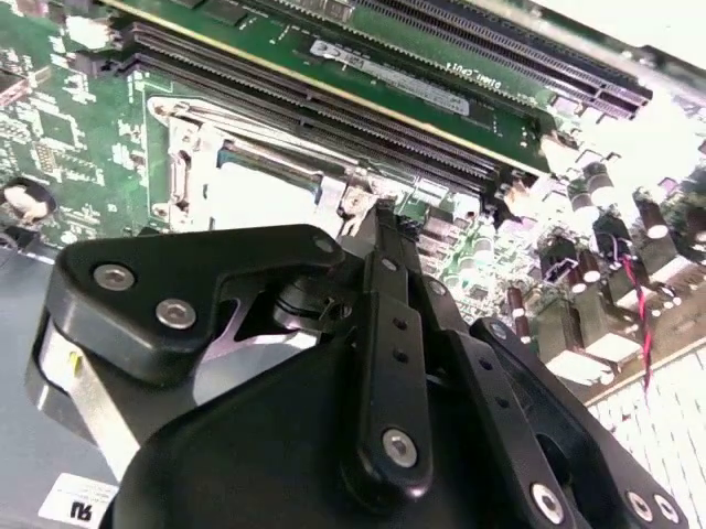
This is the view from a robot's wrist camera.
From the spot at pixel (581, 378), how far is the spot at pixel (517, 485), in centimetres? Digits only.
14.8

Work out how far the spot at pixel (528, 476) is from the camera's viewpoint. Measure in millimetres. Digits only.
67

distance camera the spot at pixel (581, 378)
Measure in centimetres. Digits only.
19.0

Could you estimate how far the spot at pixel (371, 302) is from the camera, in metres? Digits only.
0.094

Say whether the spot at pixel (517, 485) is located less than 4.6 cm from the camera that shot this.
no

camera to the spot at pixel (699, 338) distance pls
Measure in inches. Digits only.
6.0

